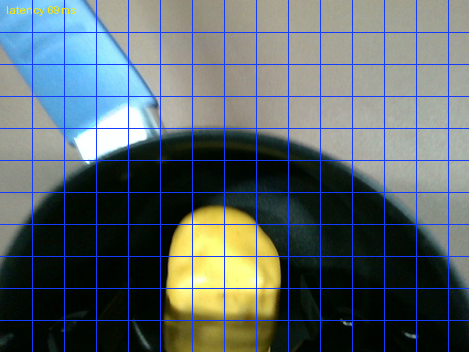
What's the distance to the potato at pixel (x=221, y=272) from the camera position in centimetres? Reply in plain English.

The potato at pixel (x=221, y=272) sits about 12.3cm away.

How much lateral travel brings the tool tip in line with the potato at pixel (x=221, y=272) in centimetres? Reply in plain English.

Best guess: 0.4cm to the right.

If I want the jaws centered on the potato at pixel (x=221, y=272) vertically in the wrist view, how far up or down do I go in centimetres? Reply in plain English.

Looks like 2.3cm up.

